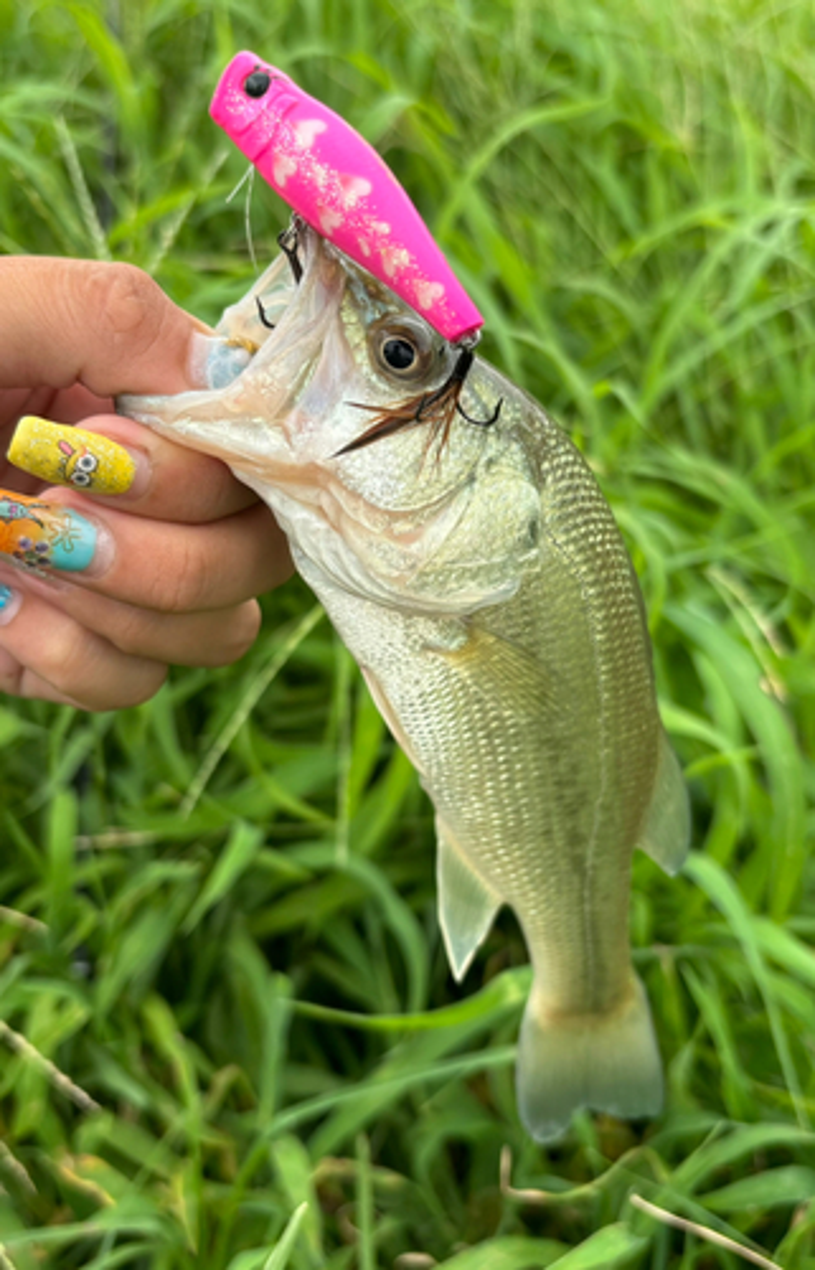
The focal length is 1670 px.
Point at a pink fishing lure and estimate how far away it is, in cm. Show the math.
Position in the image: (341, 189)
Opposite edges: (227, 67), (473, 331)
Apparent size = √((473 - 227)² + (331 - 67)²) = 361 px
Real size ≈ 6.3 cm
Distance from the camera = focal length × real size / apparent size = 1670 × 6.3 / 361 = 29.1 cm
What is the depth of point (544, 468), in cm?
33.7
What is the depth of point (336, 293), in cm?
31.3
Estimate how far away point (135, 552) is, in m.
0.348
